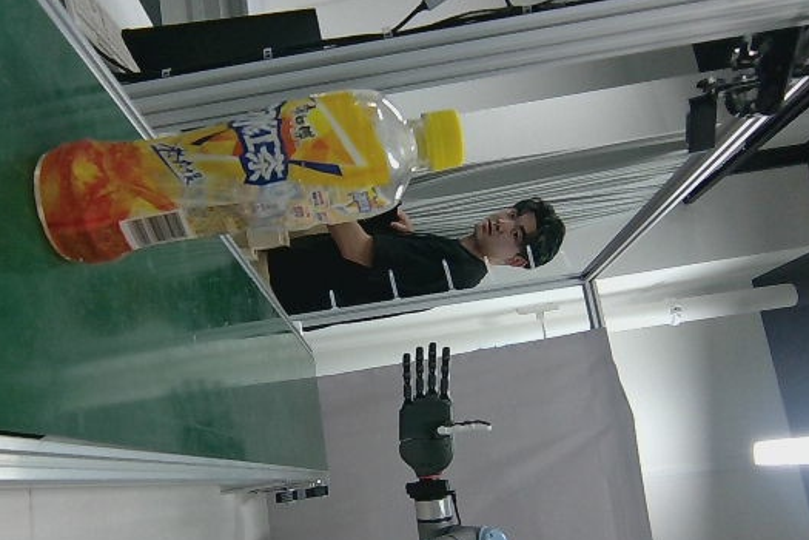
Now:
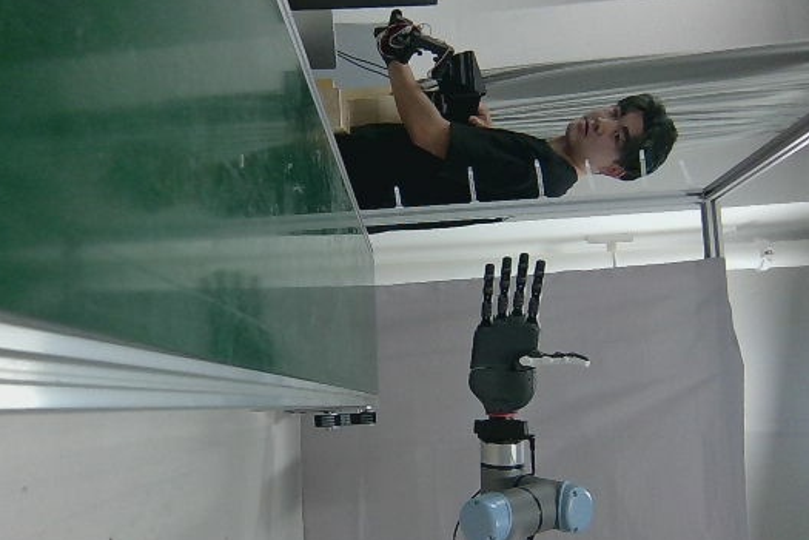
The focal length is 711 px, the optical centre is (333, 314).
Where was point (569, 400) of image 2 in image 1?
[493, 459]
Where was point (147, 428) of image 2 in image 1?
[141, 510]
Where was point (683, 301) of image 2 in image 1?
[577, 366]
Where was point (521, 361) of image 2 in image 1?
[438, 431]
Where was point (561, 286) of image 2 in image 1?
[477, 362]
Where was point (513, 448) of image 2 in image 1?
[441, 503]
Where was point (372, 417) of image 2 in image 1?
[324, 490]
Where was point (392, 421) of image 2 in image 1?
[344, 493]
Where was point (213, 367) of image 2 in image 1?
[190, 457]
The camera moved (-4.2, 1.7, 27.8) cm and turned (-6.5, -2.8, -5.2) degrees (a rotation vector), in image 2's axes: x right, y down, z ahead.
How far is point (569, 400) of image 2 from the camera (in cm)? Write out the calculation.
Match in image 1: (493, 459)
Lens distortion: small
Without the rotation = (493, 459) rotated by (6.5, 2.8, 5.2) degrees = (517, 393)
Shift in x = 517 − 569 = -52 px
Pixels from centre = 517 − 333 = 184 px
Depth = (focal length × move right − pixels from centre × move ahead) / shift = (711 × (-4.2) − 184 × 27.8) / (-52) = (-2986.2 − 5115.2) / (-52) = -8101.4 / (-52) = 155.8 cm
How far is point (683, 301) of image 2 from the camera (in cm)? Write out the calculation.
Match in image 1: (577, 366)
Lens distortion: small
Without the rotation = (577, 366) rotated by (6.5, 2.8, 5.2) degrees = (613, 309)
Shift in x = 613 − 683 = -70 px
Pixels from centre = 613 − 333 = 280 px
Depth = (focal length × move right − pixels from centre × move ahead) / shift = (711 × (-4.2) − 280 × 27.8) / (-70) = (-2986.2 − 7784) / (-70) = -10770.2 / (-70) = 153.9 cm
